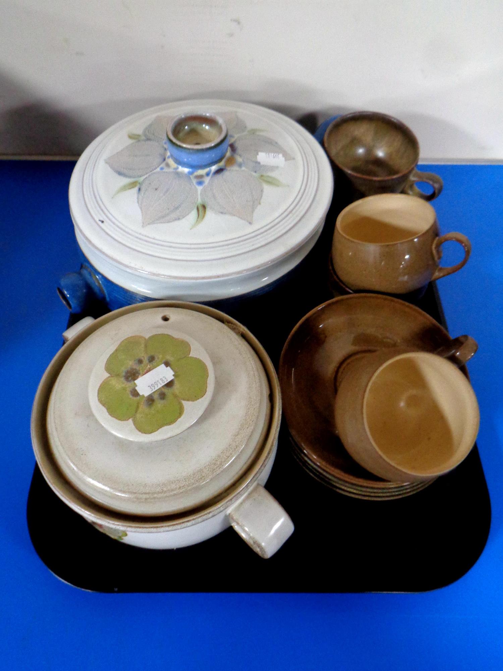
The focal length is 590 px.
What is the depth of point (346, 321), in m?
0.43
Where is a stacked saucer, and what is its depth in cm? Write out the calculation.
Location: (320, 377)
Opposite edges: (324, 482), (364, 293)
Apparent span = sqrt((364 - 324)**2 + (482 - 293)**2) = 193 px
Real span ~ 13.6 cm
Distance = focal length * real span / apparent span = 590 * 13.6 / 193 = 41.6 cm
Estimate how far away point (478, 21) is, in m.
0.48
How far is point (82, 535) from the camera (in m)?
0.38
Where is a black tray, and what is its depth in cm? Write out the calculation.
Location: (315, 510)
Opposite edges: (33, 544), (483, 477)
Apparent span = sqrt((483 - 33)**2 + (544 - 477)**2) = 455 px
Real span ~ 29.7 cm
Distance = focal length * real span / apparent span = 590 * 29.7 / 455 = 38.5 cm
